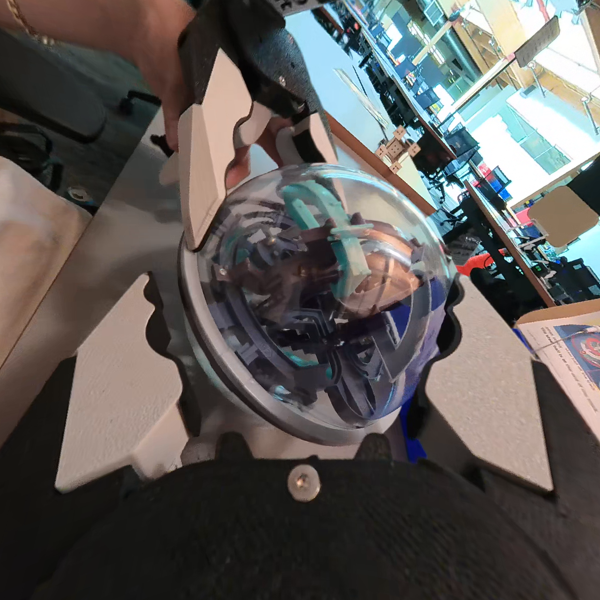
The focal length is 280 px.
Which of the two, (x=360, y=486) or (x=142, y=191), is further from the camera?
(x=142, y=191)

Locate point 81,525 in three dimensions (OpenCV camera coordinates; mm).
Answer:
(-37, 38, 50)

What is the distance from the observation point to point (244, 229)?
5.03 inches

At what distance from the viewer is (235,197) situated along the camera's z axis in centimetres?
13.7

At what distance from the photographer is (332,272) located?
121mm

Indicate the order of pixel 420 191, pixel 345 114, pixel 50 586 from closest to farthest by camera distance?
pixel 50 586 < pixel 345 114 < pixel 420 191

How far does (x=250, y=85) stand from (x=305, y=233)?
0.109 metres

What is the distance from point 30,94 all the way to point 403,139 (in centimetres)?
74.6

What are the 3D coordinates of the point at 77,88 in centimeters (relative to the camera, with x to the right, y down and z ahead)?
(-23.6, -22.6, 29.1)

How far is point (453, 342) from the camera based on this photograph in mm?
88

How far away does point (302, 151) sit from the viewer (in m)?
0.205

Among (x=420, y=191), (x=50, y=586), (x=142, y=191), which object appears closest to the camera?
(x=50, y=586)

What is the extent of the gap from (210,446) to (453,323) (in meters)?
0.158

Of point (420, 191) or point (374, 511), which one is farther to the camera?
point (420, 191)

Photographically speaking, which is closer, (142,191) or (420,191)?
(142,191)

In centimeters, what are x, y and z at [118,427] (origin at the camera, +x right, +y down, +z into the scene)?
(-4.0, 2.8, 6.4)

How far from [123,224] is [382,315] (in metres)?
0.198

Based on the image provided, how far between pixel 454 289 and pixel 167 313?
7.02 inches

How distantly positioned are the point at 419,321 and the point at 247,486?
0.340ft

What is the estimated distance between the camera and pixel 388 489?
0.165 feet

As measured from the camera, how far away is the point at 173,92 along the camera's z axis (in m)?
0.153

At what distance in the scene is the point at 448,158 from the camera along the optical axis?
332.6cm

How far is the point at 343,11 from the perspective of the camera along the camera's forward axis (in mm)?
4187
